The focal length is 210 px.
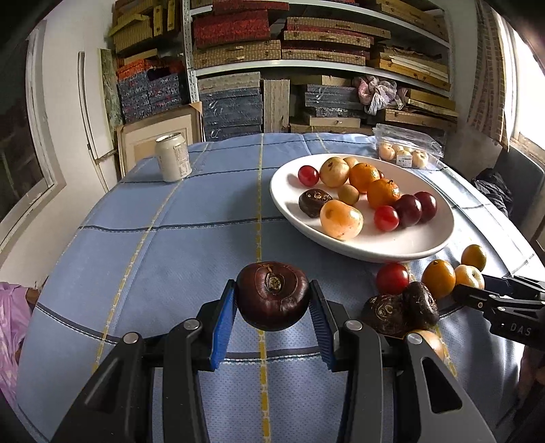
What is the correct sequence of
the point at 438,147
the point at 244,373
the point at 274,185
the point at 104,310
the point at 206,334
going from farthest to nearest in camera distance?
the point at 438,147, the point at 274,185, the point at 104,310, the point at 244,373, the point at 206,334

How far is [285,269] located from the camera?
0.387 ft

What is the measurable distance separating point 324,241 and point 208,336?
13.3cm

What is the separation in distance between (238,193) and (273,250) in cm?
13.6

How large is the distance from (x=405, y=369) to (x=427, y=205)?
9.49 inches

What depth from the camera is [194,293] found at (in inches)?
7.21

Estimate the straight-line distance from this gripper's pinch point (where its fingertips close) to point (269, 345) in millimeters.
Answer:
55

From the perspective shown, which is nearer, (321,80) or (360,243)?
(360,243)

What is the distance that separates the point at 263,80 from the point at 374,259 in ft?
4.323

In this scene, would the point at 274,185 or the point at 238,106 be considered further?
the point at 238,106

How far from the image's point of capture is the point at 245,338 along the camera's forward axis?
0.490ft

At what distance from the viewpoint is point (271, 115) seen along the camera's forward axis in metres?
1.198

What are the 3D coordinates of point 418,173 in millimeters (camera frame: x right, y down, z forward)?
(325, -131, 377)

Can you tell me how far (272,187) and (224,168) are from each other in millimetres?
196

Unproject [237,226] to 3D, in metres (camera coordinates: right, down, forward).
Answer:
(-0.045, -0.007, 0.257)

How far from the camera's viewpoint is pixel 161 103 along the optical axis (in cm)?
108.5

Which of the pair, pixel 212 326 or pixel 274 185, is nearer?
pixel 212 326

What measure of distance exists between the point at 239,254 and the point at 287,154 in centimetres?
30.6

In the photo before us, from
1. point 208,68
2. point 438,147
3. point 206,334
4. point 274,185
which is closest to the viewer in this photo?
point 206,334

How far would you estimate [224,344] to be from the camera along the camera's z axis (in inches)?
3.19

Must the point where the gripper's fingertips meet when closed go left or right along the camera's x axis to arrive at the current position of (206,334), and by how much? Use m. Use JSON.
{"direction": "left", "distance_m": 0.027}

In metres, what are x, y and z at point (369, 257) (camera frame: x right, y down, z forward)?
(0.083, 0.022, 0.168)

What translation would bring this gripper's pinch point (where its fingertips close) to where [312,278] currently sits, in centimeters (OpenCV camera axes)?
(3.6, 0.9, 6.2)

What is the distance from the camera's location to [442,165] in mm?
409

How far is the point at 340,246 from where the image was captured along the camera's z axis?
6.77 inches

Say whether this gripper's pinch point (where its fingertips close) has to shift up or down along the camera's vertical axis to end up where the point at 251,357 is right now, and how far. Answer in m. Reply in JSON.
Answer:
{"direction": "down", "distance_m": 0.060}

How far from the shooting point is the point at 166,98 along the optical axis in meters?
1.070
